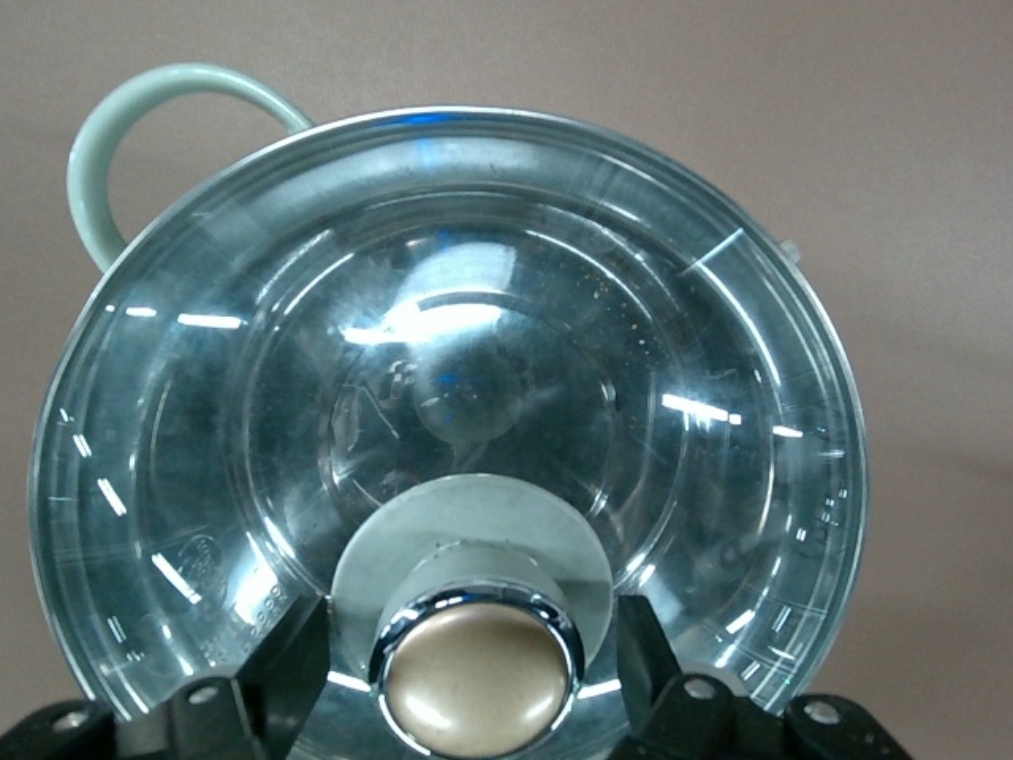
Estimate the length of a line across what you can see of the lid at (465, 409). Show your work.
True size ≈ 22.5 cm
Edges: (42, 413), (856, 407)
Size in the image = √((856 − 42)² + (413 − 407)²) = 814 px
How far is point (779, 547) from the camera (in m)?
0.197
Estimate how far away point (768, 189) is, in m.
0.302
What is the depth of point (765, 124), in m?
0.296
